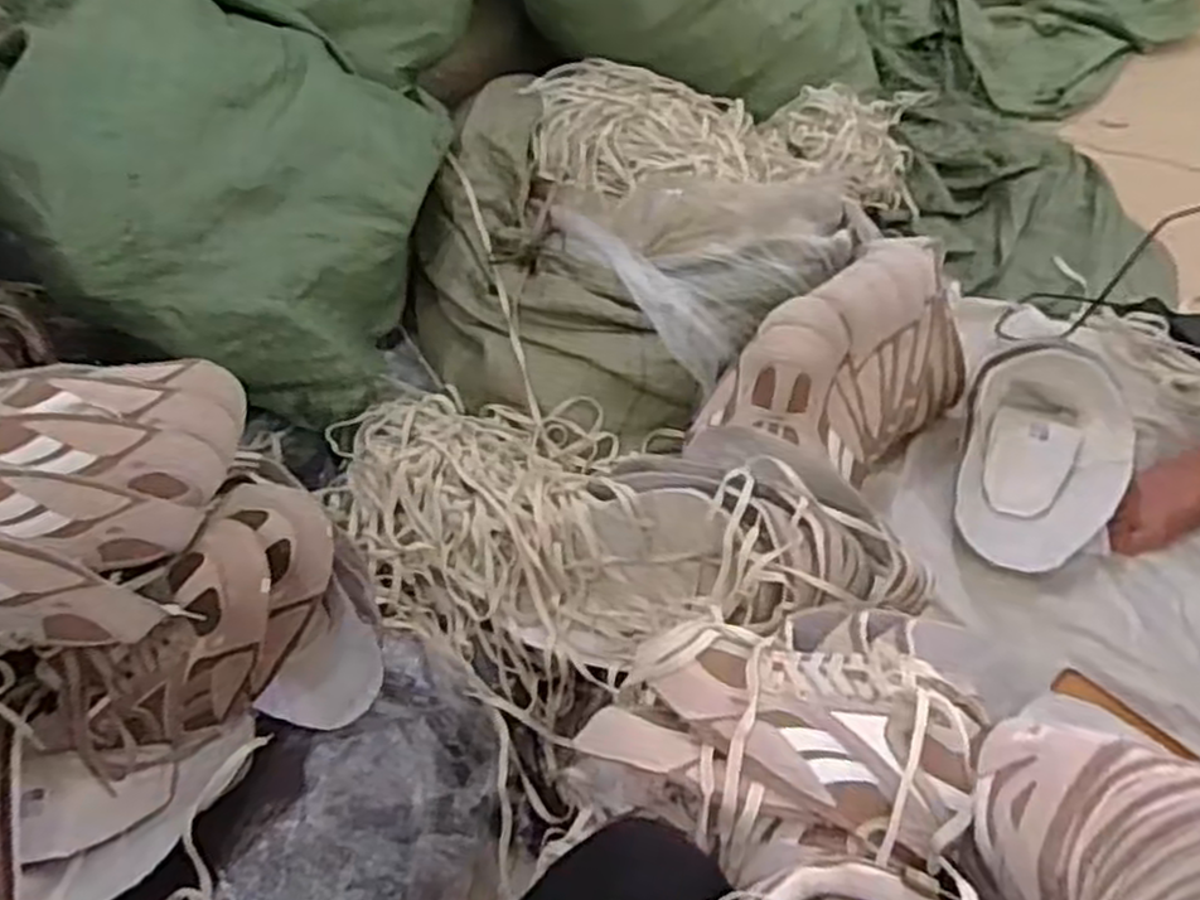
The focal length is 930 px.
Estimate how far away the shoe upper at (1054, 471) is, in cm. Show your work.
Endpoints: (1044, 339), (1044, 573)
Physical size ≈ 25.7 cm
Apparent size = 573 - 339 = 234 px
Depth = focal length · physical size / apparent size = 930 · 25.7 / 234 = 102.1 cm
